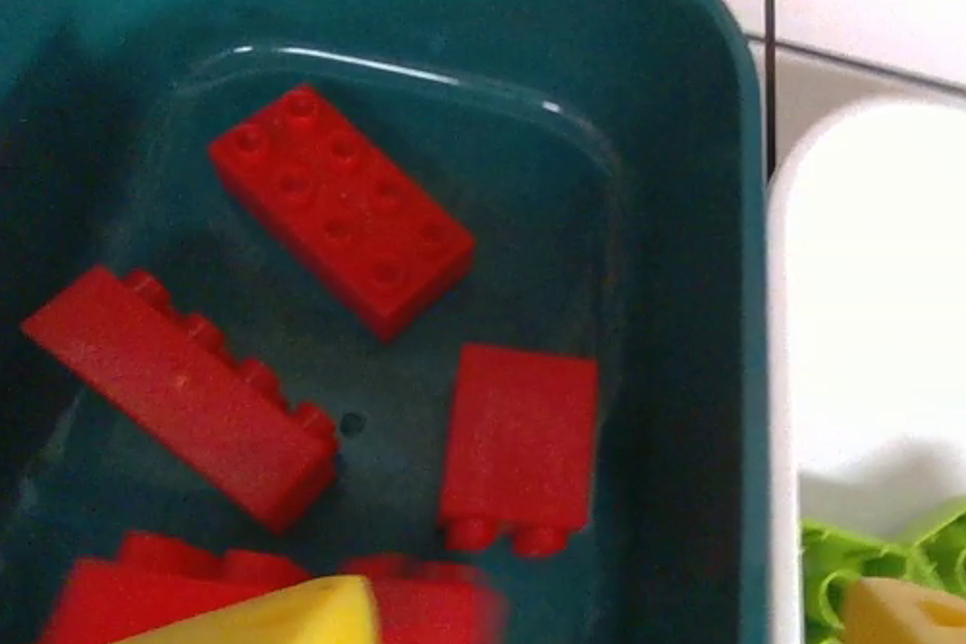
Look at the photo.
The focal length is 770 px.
To reach the red lego at pixel (x=321, y=187), the dark teal tray at pixel (x=552, y=72) would have to move horizontally in the image, toward the left.
Considering only the image's vertical axis, the way the dark teal tray at pixel (x=552, y=72) lies from the red lego at pixel (x=321, y=187) is up.
